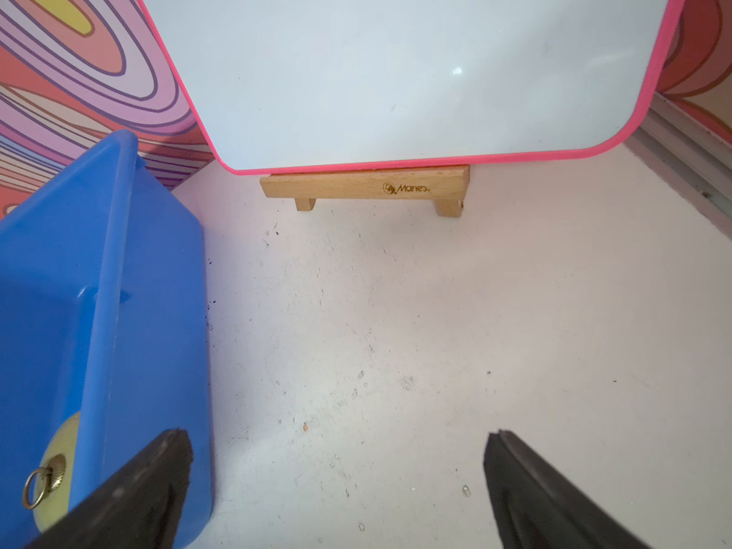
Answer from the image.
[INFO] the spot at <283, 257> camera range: 33.5 centimeters.
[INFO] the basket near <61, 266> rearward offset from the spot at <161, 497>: 33.6 centimeters.
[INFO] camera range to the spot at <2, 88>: 34.1 centimeters.
